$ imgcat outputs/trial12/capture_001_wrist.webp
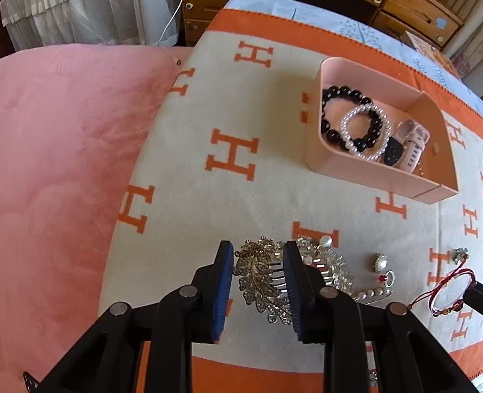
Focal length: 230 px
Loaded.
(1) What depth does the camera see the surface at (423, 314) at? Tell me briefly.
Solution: 17.7 cm, roughly.
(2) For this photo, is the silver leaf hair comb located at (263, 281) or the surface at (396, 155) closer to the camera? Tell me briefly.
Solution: The silver leaf hair comb located at (263, 281), it seems.
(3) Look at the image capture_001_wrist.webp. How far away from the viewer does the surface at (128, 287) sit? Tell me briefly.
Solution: Roughly 17.9 cm.
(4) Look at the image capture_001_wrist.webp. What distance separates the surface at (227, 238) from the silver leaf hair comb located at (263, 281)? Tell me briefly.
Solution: Roughly 7.1 cm in a straight line.
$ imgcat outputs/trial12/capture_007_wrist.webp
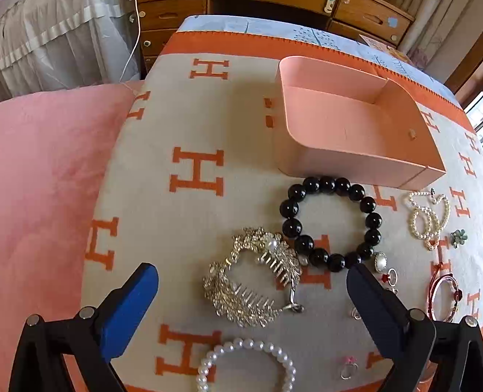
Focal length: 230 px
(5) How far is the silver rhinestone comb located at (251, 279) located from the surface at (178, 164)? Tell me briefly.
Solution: Roughly 11.4 cm in a straight line.
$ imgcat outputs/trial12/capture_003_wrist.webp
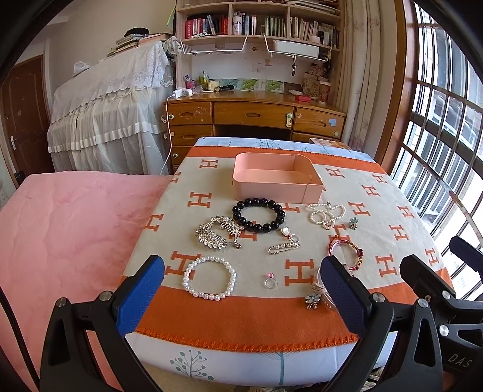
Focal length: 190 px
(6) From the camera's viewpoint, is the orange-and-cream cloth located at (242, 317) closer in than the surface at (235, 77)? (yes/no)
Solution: yes
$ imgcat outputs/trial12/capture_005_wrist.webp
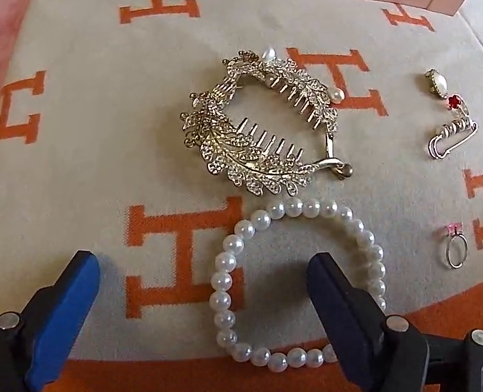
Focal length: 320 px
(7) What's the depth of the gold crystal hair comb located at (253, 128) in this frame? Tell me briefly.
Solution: Roughly 13.8 cm from the viewpoint.
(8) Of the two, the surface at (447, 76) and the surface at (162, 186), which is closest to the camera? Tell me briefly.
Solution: The surface at (162, 186), I think.
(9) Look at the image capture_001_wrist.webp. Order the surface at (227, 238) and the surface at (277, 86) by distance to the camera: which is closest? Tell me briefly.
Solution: That's the surface at (227, 238).
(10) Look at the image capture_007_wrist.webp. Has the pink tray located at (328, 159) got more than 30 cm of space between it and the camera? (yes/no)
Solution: no
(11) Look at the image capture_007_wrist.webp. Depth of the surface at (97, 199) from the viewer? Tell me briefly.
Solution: The camera is 17.4 cm from the surface at (97, 199).
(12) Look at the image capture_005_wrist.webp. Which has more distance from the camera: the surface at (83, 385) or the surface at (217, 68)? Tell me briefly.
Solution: The surface at (217, 68).
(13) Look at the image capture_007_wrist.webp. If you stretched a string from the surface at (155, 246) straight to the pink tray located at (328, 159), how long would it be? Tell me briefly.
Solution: Estimated: 15.0 cm.
